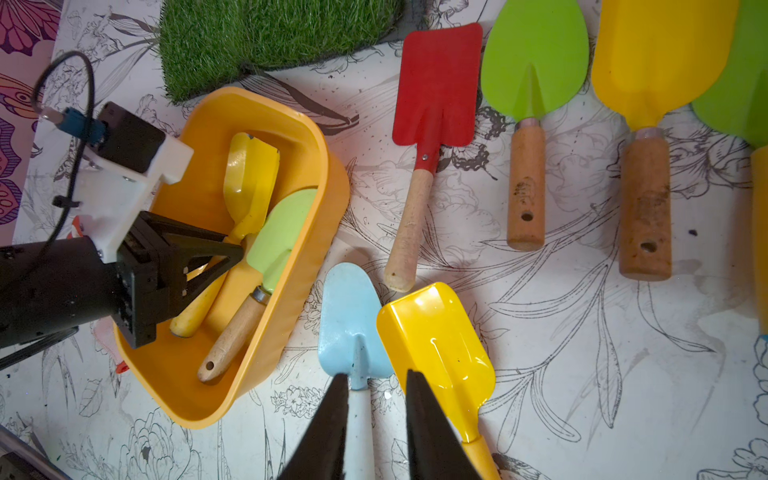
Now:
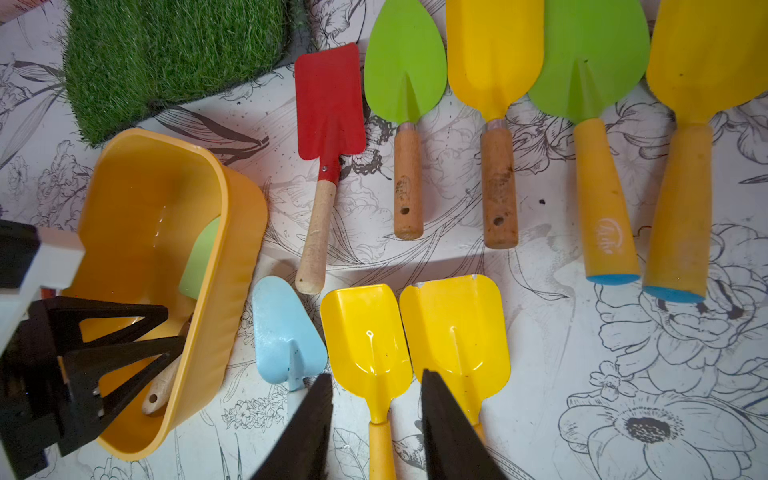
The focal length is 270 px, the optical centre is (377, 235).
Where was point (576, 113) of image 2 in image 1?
[757, 134]
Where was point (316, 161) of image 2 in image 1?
[411, 148]
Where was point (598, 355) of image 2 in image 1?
[749, 429]
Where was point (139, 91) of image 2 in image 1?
[233, 52]
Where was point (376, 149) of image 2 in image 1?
[483, 144]
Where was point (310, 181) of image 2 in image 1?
[400, 168]
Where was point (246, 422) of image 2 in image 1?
[296, 409]
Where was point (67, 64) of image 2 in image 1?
[164, 19]
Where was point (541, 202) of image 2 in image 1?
[692, 232]
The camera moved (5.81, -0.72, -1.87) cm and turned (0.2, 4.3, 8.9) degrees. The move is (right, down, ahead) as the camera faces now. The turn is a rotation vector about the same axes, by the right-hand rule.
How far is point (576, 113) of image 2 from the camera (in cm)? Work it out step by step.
Match in image 1: (757, 134)
Lens distortion: small, but non-square pixels can throw off triangulation
Depth ≈ 19.1 cm
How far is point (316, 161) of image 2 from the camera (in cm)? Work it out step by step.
Match in image 1: (411, 148)
Lens distortion: small
Without the rotation = (411, 148) rotated by (-0.2, -4.3, -8.9) degrees = (377, 147)
Disparity in x = 377 - 316 = 61 px
Pixels from centre = 377 - 377 = 0 px
Depth = (focal length * move right - pixels from centre * move ahead) / disparity = (270 * 5.81 - 0 * (-1.87)) / 61 = (1568.7 - 0) / 61 = 1568.7 / 61 = 25.7 cm
